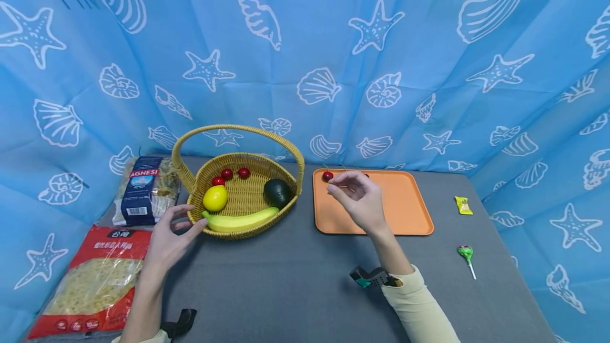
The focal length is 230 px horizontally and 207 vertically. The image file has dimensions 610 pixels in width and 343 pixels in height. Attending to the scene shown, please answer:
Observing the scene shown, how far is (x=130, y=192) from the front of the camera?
21.31 inches

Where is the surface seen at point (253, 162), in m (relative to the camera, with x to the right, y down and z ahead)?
(-0.133, -0.025, 0.629)

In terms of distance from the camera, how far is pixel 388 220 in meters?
0.57

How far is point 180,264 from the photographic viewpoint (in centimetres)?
49.2

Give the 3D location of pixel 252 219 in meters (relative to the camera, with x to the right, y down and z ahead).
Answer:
(-0.112, 0.126, 0.521)

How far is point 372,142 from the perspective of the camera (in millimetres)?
610

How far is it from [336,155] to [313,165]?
0.08m

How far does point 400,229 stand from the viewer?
564 mm

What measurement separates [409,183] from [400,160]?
8.6 cm

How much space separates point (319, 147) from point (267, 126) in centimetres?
15.8

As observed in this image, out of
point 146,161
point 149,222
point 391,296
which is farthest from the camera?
point 146,161

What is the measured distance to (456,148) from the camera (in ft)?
2.06

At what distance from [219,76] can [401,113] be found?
42.1 centimetres

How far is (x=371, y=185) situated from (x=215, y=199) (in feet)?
1.21

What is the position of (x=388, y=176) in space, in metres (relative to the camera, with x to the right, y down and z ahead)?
(0.255, 0.020, 0.661)

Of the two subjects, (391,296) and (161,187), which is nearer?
(391,296)

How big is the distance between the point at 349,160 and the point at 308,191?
7.14 inches

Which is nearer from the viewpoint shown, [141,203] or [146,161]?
[141,203]

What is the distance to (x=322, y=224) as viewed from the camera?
1.876ft

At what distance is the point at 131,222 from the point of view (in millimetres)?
539

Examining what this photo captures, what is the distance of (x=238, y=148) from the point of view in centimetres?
67.4

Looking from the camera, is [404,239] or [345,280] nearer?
[345,280]

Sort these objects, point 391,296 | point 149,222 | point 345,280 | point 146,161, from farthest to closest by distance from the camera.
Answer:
1. point 146,161
2. point 149,222
3. point 345,280
4. point 391,296
